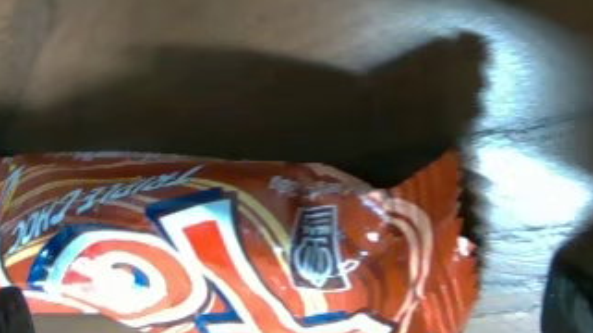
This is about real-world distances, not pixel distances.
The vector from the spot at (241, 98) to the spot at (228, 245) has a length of 1.1 inches.
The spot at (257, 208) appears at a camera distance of 3.5 inches.
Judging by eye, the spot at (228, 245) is 3.5 inches from the camera.
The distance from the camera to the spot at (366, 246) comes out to 3.3 inches.
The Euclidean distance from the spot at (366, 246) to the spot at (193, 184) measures 1.1 inches.
